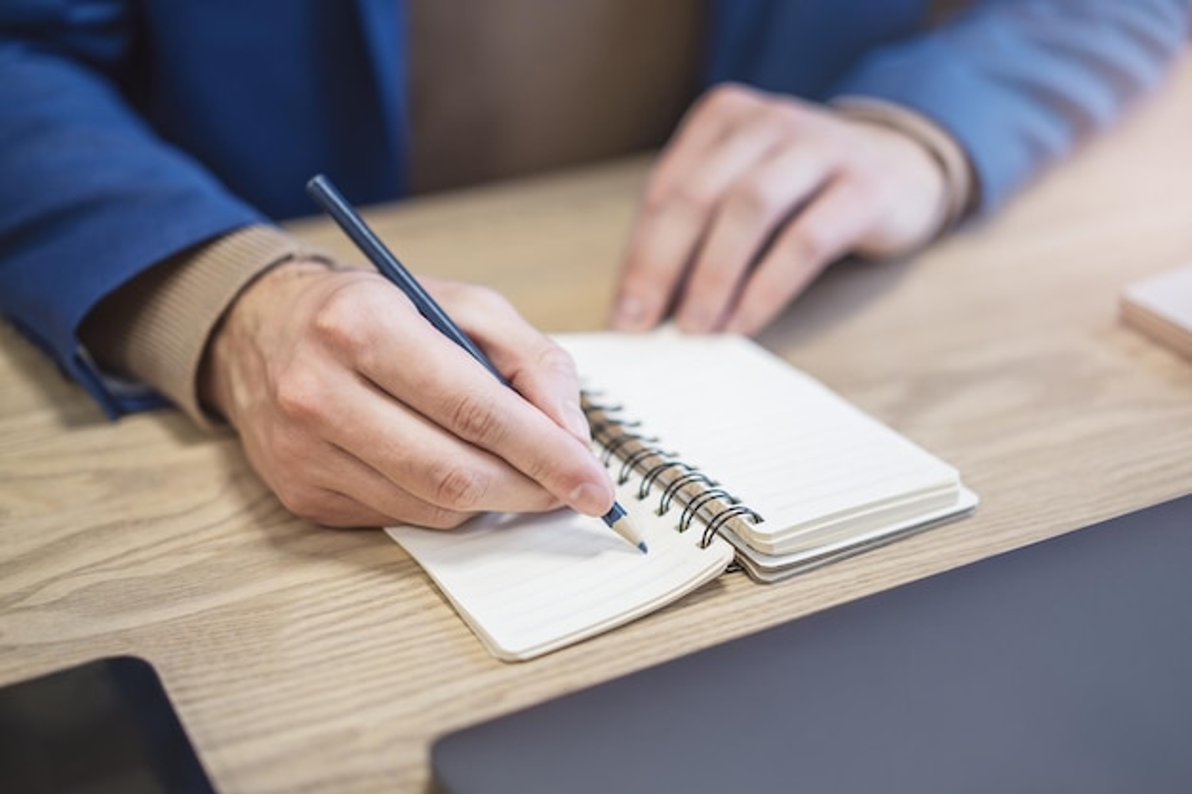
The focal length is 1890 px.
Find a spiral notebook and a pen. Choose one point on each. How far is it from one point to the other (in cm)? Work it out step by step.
Spiral notebook: pixel (690, 490), depth ≈ 51.7 cm
Pen: pixel (425, 307), depth ≈ 52.3 cm
Offset in the image plane ≈ 8.9 cm
Depth offset = 52.3 - 51.7 = 0.6 cm
Distance = sqrt(offset in the image plane^2 + depth offset^2) = sqrt(8.9^2 + 0.6^2) = 8.9 cm
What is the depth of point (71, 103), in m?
0.656
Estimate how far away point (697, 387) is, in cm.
58.2
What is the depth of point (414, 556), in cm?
50.6
